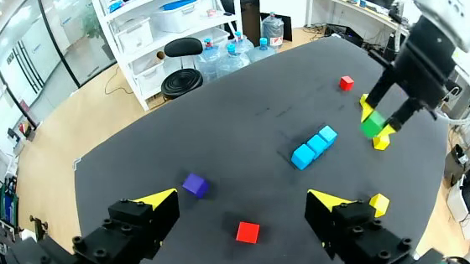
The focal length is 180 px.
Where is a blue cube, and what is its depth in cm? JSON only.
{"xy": [303, 157], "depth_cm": 29.5}
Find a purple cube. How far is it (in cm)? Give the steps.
Location: (195, 184)
Opposite edges: (186, 179), (206, 191)
Apparent size = √((206 - 186)² + (191 - 179)²) = 23 px
True size ≈ 3.9 cm
Depth = focal length · true size / apparent size = 180 · 3.9 / 23 = 30.5 cm
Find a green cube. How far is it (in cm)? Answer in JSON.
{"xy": [372, 126], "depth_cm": 22.0}
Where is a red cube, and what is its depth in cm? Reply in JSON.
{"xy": [247, 233], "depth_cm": 22.5}
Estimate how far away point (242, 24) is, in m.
1.623
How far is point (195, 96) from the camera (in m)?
0.457
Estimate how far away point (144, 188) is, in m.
0.302
